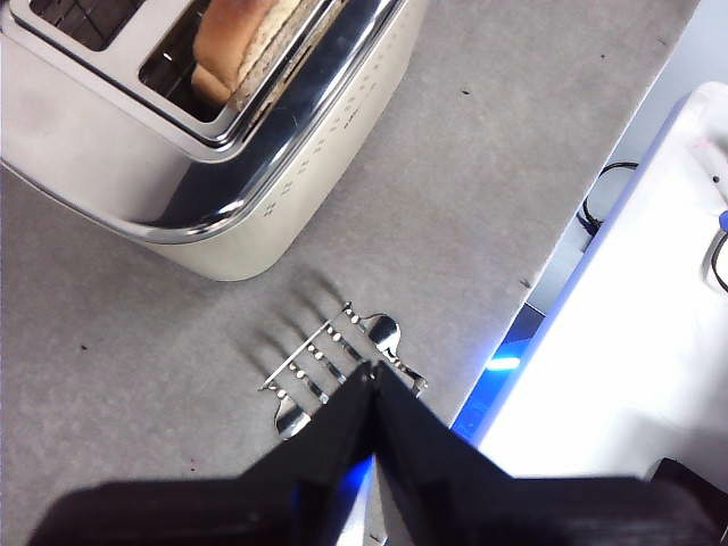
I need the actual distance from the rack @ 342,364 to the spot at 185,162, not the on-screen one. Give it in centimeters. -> It comes to 21.9 centimeters.
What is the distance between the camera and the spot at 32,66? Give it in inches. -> Approximately 8.2 inches.
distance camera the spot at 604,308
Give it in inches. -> Depth: 16.4 inches.
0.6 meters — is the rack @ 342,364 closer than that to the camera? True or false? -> True.
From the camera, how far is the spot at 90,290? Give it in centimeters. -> Roughly 37.5 centimeters from the viewpoint.
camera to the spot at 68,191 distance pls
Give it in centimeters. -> I'd estimate 20.6 centimeters.
